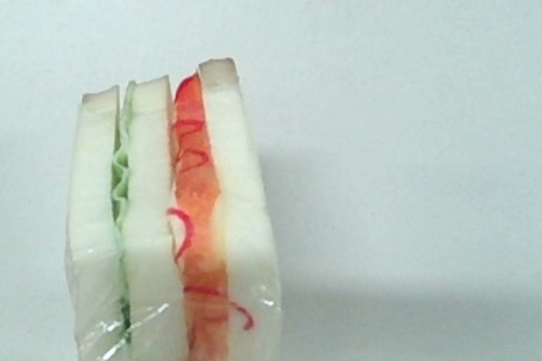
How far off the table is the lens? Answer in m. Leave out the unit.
0.304
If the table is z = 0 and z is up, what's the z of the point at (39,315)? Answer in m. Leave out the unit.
0.000
